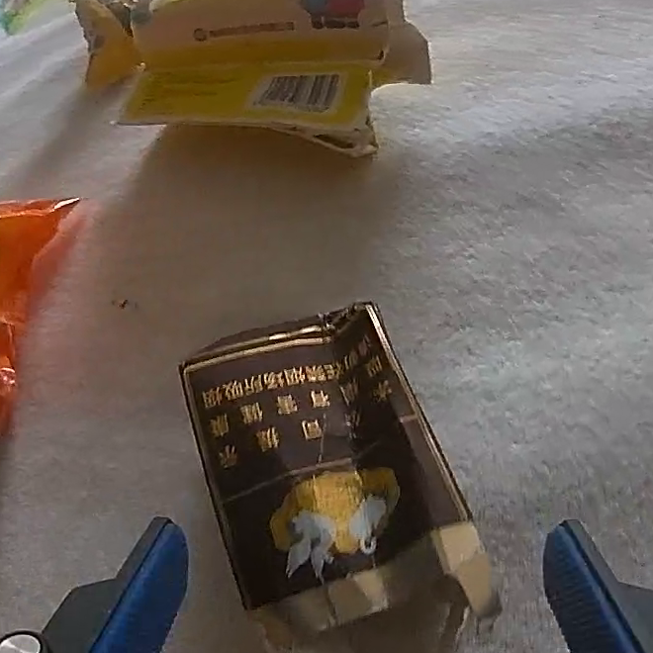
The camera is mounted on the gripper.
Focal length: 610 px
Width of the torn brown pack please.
roughly 5.1 centimetres
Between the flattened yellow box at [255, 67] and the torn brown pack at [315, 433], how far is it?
roughly 14.0 centimetres
